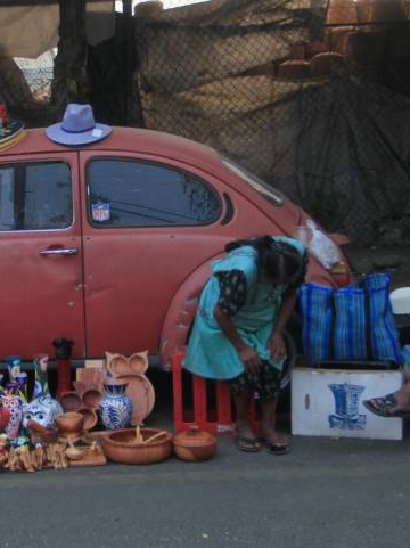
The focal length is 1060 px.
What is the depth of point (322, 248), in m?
6.656
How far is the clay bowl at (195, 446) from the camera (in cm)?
596.9
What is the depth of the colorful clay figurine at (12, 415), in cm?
633.2
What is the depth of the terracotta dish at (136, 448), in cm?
597.7
